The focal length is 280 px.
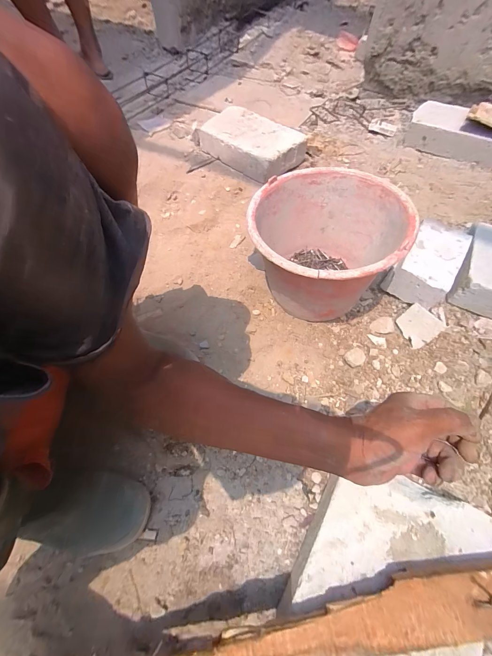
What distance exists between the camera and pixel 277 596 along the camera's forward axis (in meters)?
0.393

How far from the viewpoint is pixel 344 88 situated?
1.179 metres

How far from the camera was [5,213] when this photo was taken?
0.409 ft

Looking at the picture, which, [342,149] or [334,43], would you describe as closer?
[342,149]

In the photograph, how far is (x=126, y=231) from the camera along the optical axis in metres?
0.217

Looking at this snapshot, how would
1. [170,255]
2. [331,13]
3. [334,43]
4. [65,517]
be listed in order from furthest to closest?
[331,13] > [334,43] > [170,255] > [65,517]

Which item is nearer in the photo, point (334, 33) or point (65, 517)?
point (65, 517)

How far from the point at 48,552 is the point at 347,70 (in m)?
1.938

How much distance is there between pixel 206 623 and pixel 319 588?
17.9cm

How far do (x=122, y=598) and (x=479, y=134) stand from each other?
1360mm

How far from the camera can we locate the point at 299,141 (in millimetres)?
835

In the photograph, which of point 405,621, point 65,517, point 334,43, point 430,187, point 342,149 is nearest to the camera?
point 405,621

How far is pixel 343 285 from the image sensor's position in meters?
0.453

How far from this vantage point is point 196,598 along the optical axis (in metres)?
0.394

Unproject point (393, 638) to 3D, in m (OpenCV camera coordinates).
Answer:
(0.154, 0.326, 0.289)

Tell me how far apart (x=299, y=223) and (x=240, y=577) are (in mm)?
660

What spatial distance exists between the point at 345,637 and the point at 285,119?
1389 mm

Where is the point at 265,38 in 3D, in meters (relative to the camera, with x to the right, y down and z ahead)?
(0.102, -1.524, 1.446)

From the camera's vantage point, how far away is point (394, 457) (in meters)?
0.242

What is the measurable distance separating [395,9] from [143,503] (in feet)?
4.860

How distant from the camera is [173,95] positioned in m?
1.200

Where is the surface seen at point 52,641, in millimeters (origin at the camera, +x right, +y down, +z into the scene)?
(-262, 425, 373)

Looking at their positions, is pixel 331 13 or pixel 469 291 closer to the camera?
pixel 469 291
